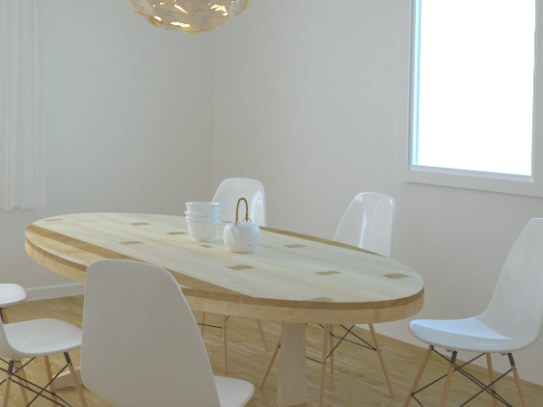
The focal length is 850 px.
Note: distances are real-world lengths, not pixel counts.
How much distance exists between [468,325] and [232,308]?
120 cm

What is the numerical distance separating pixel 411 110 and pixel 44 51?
2.38 meters

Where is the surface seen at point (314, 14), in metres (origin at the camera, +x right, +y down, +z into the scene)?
(0.28, -1.19, 5.35)

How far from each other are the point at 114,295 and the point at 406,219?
9.43 ft

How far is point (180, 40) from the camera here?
6041 millimetres

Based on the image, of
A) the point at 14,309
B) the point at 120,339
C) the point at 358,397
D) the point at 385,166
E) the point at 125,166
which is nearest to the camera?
the point at 120,339

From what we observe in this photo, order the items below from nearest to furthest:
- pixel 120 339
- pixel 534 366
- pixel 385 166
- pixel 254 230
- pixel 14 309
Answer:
pixel 120 339 → pixel 254 230 → pixel 534 366 → pixel 385 166 → pixel 14 309

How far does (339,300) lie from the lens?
2.62 meters

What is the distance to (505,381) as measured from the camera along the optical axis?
14.2ft

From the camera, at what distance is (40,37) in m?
5.31

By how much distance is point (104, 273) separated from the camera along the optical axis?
7.34 feet

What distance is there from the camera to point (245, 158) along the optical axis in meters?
6.01

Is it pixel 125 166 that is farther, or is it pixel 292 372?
pixel 125 166

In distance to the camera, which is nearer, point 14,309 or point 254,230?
point 254,230

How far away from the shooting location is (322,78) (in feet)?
17.5

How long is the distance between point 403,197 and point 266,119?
4.31ft

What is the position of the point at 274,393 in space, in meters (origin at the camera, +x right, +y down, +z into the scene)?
(0.01, 0.85, 3.99)

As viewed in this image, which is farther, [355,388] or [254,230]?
[355,388]

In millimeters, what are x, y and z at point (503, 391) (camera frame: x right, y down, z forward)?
(1070, 859, 4175)

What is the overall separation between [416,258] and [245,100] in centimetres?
181

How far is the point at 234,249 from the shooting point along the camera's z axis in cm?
336

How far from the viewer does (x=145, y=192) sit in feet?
19.7

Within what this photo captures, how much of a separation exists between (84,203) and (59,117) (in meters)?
0.62
